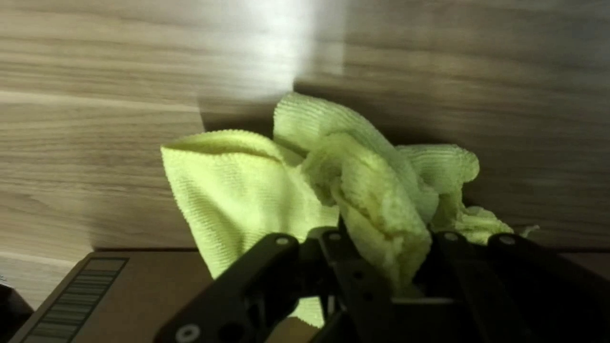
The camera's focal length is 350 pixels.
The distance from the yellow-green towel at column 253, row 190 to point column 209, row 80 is 2.3 in.
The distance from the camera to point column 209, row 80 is 6.8 in.
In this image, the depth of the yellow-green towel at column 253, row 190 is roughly 6.6 in.
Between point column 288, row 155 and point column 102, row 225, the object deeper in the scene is point column 102, row 225.
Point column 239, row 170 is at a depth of 6.5 in.
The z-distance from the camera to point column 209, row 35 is 6.3 in.
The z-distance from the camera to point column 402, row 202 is 4.9 in.
